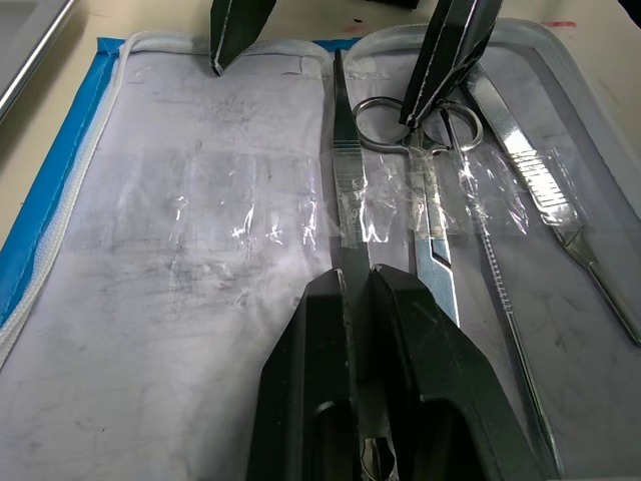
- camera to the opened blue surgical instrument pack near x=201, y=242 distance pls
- approx. 10.5 centimeters
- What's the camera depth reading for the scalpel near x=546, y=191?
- approx. 11.7 centimeters
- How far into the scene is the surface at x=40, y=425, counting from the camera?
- approx. 8.3 centimeters
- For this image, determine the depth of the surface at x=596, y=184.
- approx. 11.9 centimeters
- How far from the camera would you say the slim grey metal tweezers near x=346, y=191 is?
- approx. 11.6 centimeters
